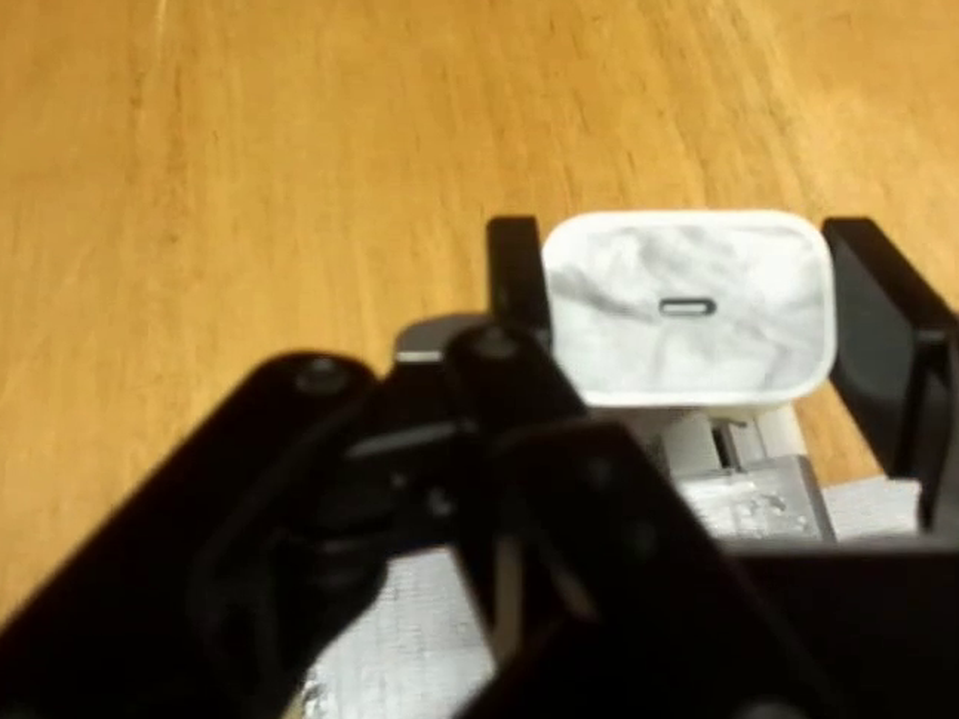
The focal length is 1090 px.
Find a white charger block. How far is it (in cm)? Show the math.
Position in the image: (691, 289)
Opposite edges: (688, 210), (690, 406)
Size in the image = sqrt((690 - 688)^2 + (406 - 210)^2) = 196 px
True size ≈ 3.0 cm
Distance = focal length * true size / size in the image = 1090 * 3.0 / 196 = 16.7 cm
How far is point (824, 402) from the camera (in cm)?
23.4
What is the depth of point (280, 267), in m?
0.26
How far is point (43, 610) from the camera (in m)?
0.09
